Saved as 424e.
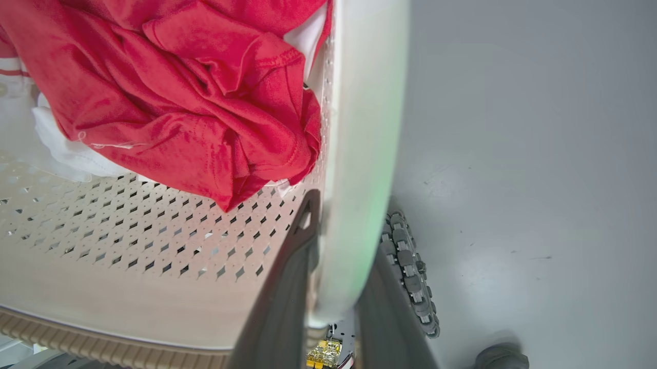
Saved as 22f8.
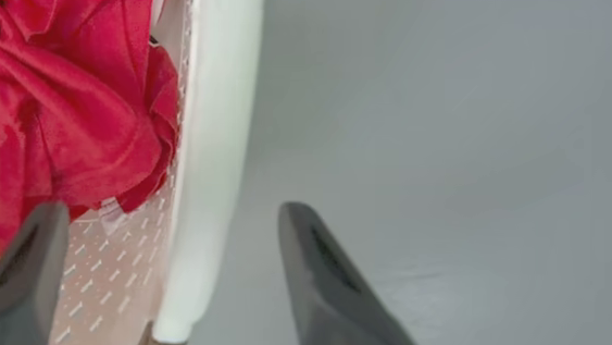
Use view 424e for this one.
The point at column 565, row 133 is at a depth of 379 mm.
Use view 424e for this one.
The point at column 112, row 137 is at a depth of 155 mm.
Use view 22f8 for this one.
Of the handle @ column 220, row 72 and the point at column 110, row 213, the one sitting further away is the point at column 110, row 213.
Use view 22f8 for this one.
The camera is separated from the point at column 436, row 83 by 275 mm.
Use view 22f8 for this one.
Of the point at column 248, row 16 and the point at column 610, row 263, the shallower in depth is the point at column 248, row 16.
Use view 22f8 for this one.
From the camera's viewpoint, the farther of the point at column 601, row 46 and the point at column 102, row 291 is the point at column 601, row 46.
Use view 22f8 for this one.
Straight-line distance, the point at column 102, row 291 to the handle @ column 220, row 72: 131 mm.
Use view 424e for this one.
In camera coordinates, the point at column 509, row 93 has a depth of 367 mm.
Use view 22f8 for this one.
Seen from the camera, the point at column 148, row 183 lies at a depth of 238 mm.
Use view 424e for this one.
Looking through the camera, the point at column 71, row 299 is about 133 mm away.
